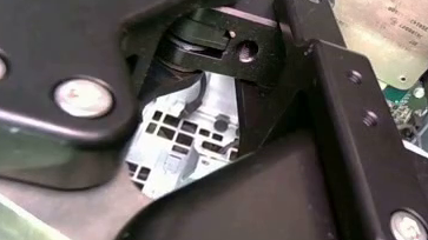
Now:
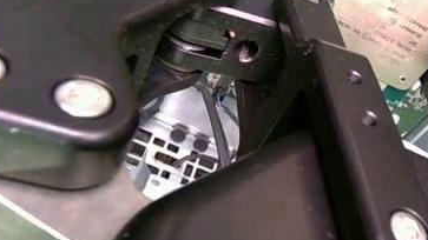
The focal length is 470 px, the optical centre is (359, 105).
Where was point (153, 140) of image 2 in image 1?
[199, 131]
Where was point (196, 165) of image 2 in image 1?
hidden
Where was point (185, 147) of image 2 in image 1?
[228, 136]
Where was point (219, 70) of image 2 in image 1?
on the gripper
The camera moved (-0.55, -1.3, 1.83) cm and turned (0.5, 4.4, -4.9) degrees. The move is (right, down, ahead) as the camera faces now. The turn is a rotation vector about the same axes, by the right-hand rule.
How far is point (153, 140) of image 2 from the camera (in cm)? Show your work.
In image 1: (199, 131)
Lens distortion: small
Without the rotation = (199, 131) rotated by (-0.5, -4.4, 4.9) degrees = (156, 120)
Shift in y = 120 - 140 = -20 px
Pixels from centre = 120 - 105 = 15 px
Depth = (focal length * move down - pixels from centre * move ahead) / shift = (470 * (-1.3) - 15 * 1.83) / (-20) = (-611 - 27.45) / (-20) = -638.45 / (-20) = 31.9 cm
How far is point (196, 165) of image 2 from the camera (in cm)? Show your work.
In image 1: hidden, so can't triangulate
Depth by eye: about 32.5 cm
